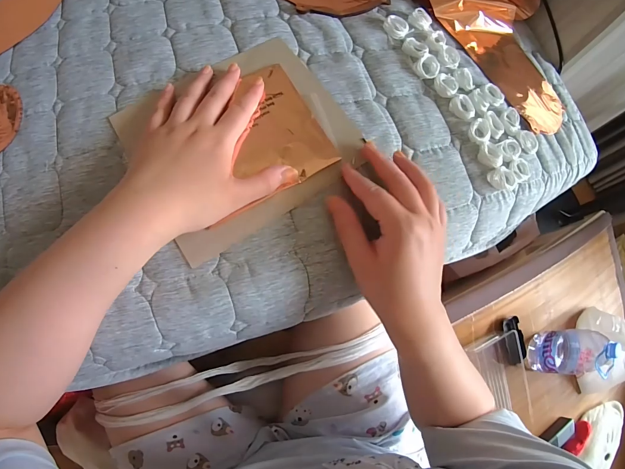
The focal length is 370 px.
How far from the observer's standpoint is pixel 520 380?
0.687 metres

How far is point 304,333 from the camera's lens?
600 millimetres

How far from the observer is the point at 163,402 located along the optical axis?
1.430 ft

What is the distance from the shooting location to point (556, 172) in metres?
0.398

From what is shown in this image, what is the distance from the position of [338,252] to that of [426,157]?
136mm

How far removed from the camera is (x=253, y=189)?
0.934ft

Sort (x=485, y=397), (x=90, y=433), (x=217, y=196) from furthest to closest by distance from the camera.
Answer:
(x=90, y=433)
(x=485, y=397)
(x=217, y=196)

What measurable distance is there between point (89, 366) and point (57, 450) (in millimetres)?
407

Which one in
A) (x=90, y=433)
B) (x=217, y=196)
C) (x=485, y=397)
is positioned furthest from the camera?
(x=90, y=433)

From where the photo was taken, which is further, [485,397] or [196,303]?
[485,397]

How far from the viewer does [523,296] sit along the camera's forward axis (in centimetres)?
74.7

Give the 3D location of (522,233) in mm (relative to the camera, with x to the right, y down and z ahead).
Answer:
(673, 7, 1030)

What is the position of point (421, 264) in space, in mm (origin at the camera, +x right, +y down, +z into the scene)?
(87, 24, 282)

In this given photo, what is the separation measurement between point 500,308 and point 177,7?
0.806 m

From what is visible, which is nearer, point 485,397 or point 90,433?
point 485,397

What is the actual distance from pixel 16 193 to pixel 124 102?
13.7 centimetres

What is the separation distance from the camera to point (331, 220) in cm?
31.4

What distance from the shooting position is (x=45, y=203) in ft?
0.850

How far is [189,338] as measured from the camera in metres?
0.291

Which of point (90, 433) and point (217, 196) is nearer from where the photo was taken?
point (217, 196)

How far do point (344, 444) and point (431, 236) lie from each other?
325 millimetres

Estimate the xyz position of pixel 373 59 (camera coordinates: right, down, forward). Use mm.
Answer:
(70, -189, 364)

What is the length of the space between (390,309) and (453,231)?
0.120 meters
